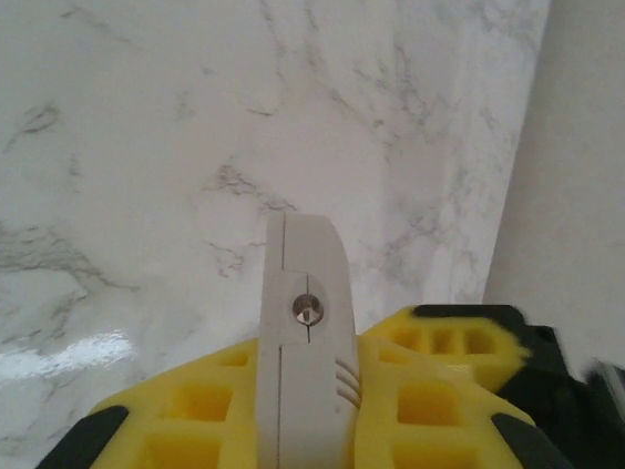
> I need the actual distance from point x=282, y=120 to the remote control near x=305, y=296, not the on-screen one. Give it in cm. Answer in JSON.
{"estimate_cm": 17.7}
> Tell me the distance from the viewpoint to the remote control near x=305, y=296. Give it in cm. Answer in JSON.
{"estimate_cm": 7.5}
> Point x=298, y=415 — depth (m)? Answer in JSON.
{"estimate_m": 0.062}
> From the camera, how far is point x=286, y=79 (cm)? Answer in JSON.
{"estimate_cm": 23.1}
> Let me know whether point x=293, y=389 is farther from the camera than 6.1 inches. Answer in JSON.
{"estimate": false}
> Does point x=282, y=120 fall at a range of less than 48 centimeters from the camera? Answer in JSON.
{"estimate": true}
